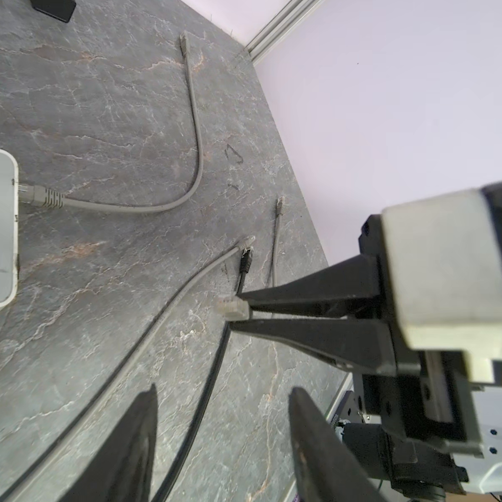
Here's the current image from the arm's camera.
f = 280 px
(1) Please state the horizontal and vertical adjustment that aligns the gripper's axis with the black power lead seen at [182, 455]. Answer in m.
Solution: The in-plane displacement from the gripper axis to the black power lead seen at [182, 455] amounts to 0.028 metres to the left and 0.173 metres down.
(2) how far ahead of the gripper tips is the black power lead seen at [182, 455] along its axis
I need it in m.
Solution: 0.082 metres more.
